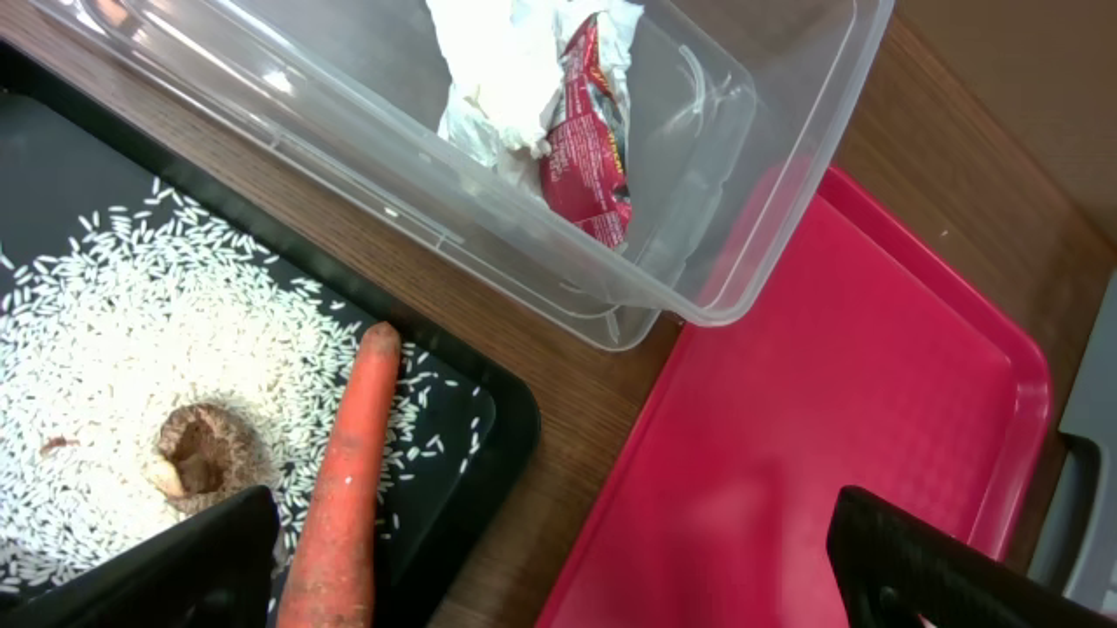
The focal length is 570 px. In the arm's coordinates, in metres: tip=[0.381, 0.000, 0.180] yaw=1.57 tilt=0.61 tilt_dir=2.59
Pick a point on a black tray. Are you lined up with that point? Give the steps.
Black tray: at (82, 164)
Where the gripper would land if lowered straight down: (423, 406)
Gap right in the image ≈ -0.139 m
Gap up in the image ≈ 0.102 m
Image right, in the arm's axes = (cos(yaw), sin(yaw)) = (cos(1.57), sin(1.57)) = (0.001, 1.000)
Image up, in the arm's axes = (-sin(yaw), cos(yaw)) = (-1.000, 0.001)
Move = gap right × image right + gap up × image up = -0.139 × (0.001, 1.000) + 0.102 × (-1.000, 0.001) = (-0.102, -0.139) m
Target = tip + move = (0.381, 0.000) + (-0.102, -0.139) = (0.279, -0.139) m
Length of the move = √((-0.102)² + (-0.139)²) = 0.172 m
Lined up (within 0.02 m)? 0.172 ≥ 0.02, so no
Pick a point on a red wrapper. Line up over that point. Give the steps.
Red wrapper: at (583, 175)
Where the gripper would land if lowered straight down: (423, 406)
Gap right in the image ≈ 0.061 m
Gap up in the image ≈ 0.104 m
Image right, in the arm's axes = (cos(yaw), sin(yaw)) = (cos(1.57), sin(1.57)) = (0.001, 1.000)
Image up, in the arm's axes = (-sin(yaw), cos(yaw)) = (-1.000, 0.001)
Move = gap right × image right + gap up × image up = 0.061 × (0.001, 1.000) + 0.104 × (-1.000, 0.001) = (-0.104, 0.061) m
Target = tip + move = (0.381, 0.000) + (-0.104, 0.061) = (0.277, 0.061) m
Length of the move = √((-0.104)² + 0.061²) = 0.121 m
Lined up before the move (within 0.02 m)? 0.121 ≥ 0.02, so no
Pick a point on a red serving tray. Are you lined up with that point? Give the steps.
Red serving tray: at (870, 386)
Where the gripper would land if lowered straight down: (423, 406)
Gap right in the image ≈ 0.287 m
Gap up in the image ≈ 0.004 m
Image right, in the arm's axes = (cos(yaw), sin(yaw)) = (cos(1.57), sin(1.57)) = (0.001, 1.000)
Image up, in the arm's axes = (-sin(yaw), cos(yaw)) = (-1.000, 0.001)
Move = gap right × image right + gap up × image up = 0.287 × (0.001, 1.000) + 0.004 × (-1.000, 0.001) = (-0.004, 0.287) m
Target = tip + move = (0.381, 0.000) + (-0.004, 0.287) = (0.377, 0.287) m
Length of the move = √((-0.004)² + 0.287²) = 0.287 m
Lined up (within 0.02 m)? 0.287 ≥ 0.02, so no
